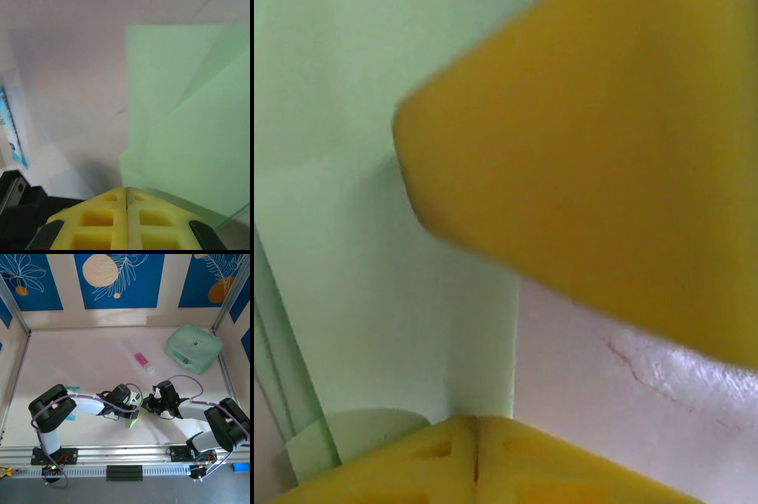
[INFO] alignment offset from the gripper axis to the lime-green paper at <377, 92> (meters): left by 0.01, up by 0.05
